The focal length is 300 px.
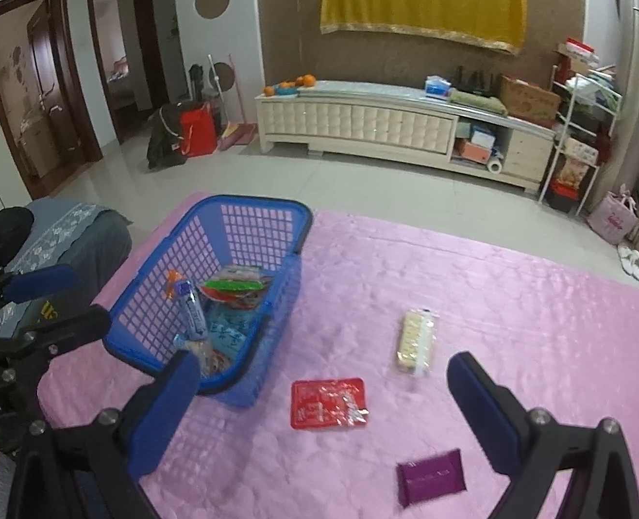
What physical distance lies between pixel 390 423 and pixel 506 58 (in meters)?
1.868

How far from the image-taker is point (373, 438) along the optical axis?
0.907 ft

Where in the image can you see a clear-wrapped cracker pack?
(414, 341)

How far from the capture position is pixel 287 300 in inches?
14.12

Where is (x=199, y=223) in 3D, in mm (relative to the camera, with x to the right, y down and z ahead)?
(-169, -52, 394)

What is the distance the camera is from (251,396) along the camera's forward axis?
294 millimetres

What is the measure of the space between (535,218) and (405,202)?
725 mm

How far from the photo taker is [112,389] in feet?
1.009

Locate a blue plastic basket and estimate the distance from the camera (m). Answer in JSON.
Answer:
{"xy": [283, 234], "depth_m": 0.404}

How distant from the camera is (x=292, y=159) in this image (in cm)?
165.0

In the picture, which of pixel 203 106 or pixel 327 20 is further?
pixel 203 106

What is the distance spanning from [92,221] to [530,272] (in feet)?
3.353

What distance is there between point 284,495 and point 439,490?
0.161 meters

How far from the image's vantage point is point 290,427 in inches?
11.41

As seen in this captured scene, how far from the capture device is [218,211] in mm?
404

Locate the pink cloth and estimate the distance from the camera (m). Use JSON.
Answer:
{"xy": [492, 287], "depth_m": 0.416}

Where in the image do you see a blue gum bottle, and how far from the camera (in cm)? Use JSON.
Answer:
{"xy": [193, 312], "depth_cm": 32.9}

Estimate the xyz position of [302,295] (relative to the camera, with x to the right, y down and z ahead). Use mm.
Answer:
(-24, 52, 424)

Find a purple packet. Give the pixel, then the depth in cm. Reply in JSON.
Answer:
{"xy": [431, 475], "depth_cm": 23.1}

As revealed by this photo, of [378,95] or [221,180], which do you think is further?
[221,180]

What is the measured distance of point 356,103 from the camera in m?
1.374

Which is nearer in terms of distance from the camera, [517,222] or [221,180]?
[517,222]

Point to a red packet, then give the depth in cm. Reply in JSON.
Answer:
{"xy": [327, 404], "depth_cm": 30.5}
